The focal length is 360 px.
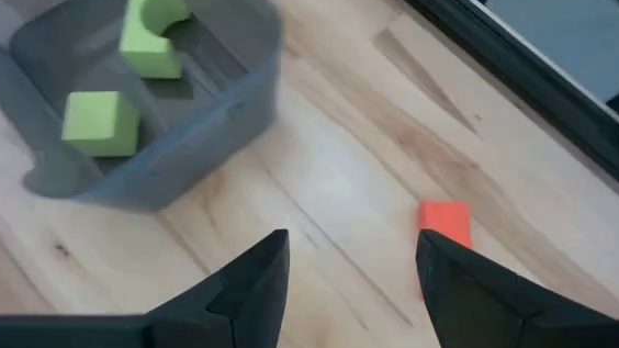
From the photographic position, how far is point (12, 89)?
253mm

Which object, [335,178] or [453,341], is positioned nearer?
[453,341]

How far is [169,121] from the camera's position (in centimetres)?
24.8

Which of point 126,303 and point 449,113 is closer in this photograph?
point 126,303

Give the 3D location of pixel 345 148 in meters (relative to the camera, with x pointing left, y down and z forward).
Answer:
(-0.025, -0.017, 0.242)

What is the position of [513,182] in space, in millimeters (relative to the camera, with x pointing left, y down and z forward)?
(-138, 6, 235)

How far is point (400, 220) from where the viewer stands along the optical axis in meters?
0.23

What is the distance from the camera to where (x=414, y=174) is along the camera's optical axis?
0.24 m

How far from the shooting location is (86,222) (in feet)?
0.74

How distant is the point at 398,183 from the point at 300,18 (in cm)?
14.8

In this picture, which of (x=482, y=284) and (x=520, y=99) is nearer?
(x=482, y=284)

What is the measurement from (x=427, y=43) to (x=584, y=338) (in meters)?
0.26

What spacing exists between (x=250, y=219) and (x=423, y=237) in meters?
0.15

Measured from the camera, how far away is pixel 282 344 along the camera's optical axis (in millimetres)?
204

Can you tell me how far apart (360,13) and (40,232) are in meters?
0.27

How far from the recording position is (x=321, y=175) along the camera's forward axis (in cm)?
23.7

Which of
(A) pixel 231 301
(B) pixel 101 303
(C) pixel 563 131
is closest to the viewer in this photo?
(A) pixel 231 301

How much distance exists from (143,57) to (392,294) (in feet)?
0.71

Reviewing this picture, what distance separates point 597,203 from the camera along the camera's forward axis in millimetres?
230

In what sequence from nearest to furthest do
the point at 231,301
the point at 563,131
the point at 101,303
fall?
1. the point at 231,301
2. the point at 101,303
3. the point at 563,131

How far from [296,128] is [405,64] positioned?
9.6cm

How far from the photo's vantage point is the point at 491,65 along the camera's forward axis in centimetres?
26.0

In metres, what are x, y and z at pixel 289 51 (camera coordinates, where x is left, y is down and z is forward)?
(0.015, -0.091, 0.265)
